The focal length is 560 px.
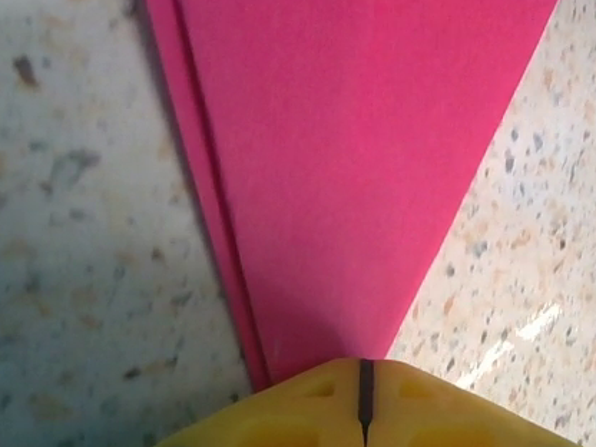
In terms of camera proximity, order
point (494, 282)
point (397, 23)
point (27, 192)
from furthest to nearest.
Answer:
point (494, 282) → point (397, 23) → point (27, 192)

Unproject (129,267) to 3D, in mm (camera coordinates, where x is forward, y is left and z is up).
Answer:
(76, 22, -6)

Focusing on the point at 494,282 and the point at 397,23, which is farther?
the point at 494,282

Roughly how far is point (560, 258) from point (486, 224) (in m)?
0.027

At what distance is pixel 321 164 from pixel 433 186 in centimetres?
2.5

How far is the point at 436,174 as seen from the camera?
0.100m

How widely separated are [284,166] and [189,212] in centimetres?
1.5

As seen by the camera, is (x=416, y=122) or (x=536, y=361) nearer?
(x=416, y=122)

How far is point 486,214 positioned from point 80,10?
0.079m

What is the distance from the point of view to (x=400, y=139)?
9.4cm

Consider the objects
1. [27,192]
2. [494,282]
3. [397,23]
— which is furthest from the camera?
[494,282]

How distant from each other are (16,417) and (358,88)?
0.212 ft

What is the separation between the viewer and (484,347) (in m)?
0.114

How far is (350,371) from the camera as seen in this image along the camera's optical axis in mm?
86

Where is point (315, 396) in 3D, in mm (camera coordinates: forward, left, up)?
(81, -3, -24)

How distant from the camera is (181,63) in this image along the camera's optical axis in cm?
7.4

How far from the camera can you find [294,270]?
0.284 ft

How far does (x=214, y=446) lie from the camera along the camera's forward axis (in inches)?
2.70

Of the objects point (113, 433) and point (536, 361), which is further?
point (536, 361)

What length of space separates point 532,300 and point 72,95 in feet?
0.324

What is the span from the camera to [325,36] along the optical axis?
0.276 ft

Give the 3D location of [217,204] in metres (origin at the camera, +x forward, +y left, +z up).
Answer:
(0.080, 0.011, 0.003)

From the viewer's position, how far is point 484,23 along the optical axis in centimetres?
10.1
